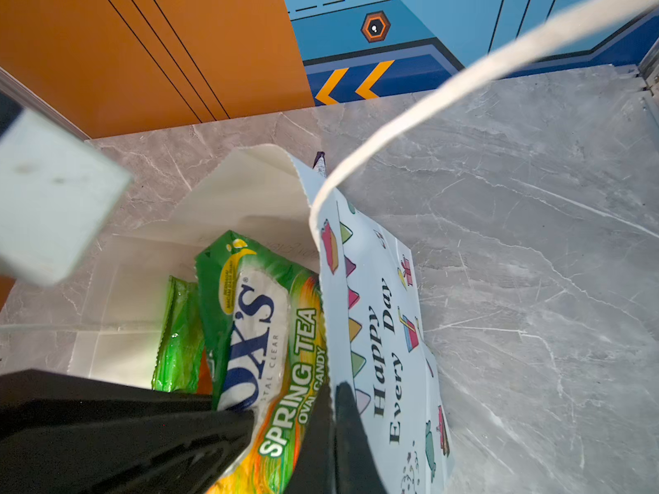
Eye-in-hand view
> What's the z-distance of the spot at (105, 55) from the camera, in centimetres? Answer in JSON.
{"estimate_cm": 51.4}
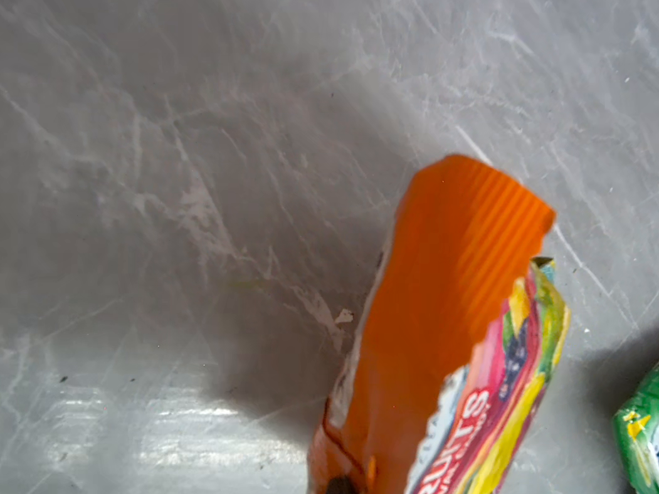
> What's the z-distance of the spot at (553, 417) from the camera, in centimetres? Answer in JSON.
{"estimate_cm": 21.2}
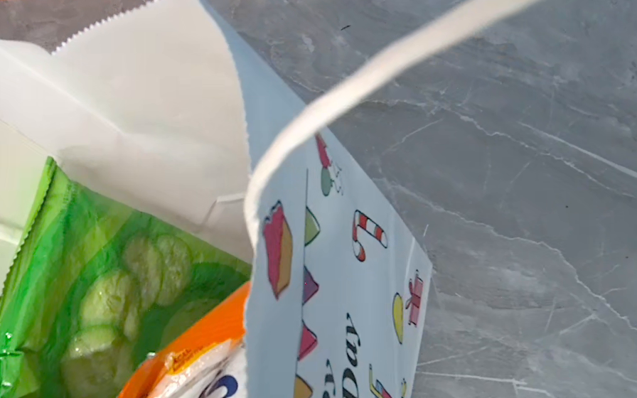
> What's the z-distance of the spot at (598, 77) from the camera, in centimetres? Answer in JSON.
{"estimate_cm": 47.4}
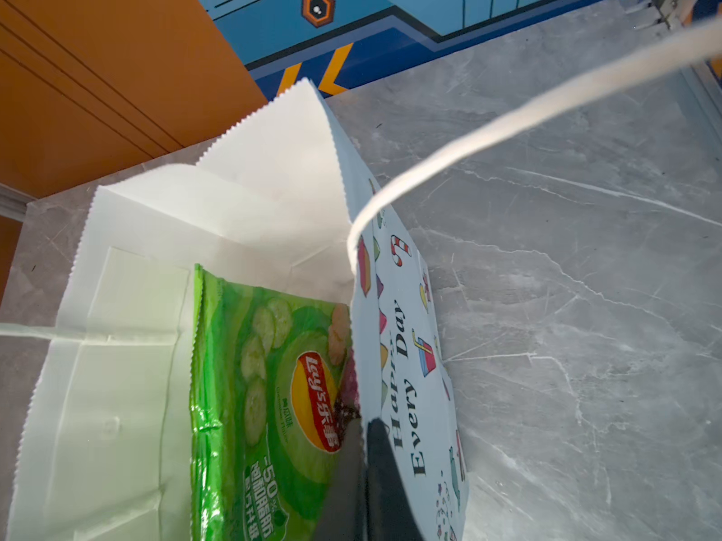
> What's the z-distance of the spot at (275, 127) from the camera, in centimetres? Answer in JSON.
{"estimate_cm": 11.1}
